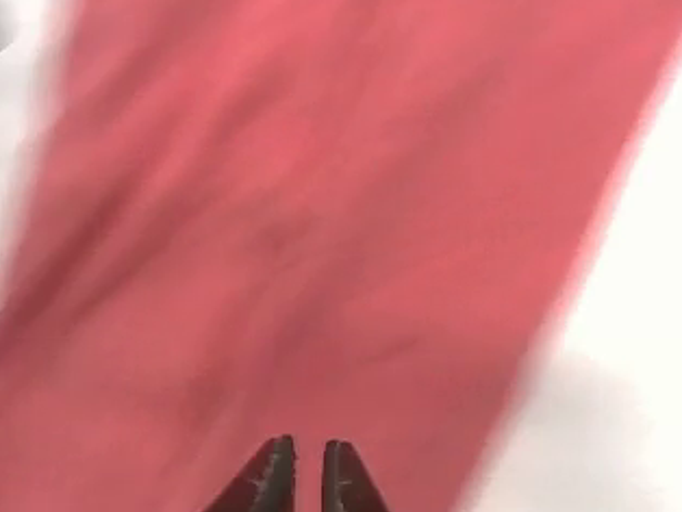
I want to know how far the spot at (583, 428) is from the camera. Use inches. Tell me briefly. From where the picture was taken, the spot at (583, 428) is about 11.3 inches away.
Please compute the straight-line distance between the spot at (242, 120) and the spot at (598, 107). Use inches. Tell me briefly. The 3D distance between the spot at (242, 120) and the spot at (598, 107) comes to 4.8 inches.
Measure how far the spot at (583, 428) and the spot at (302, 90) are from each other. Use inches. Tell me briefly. Measured point to point, the spot at (583, 428) and the spot at (302, 90) are 6.0 inches apart.
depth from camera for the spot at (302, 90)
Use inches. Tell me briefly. The camera is separated from the spot at (302, 90) by 12.0 inches.
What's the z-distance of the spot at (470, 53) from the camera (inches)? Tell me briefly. The spot at (470, 53) appears at a camera distance of 11.5 inches.
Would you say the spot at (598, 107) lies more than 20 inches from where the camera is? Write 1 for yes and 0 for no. 0
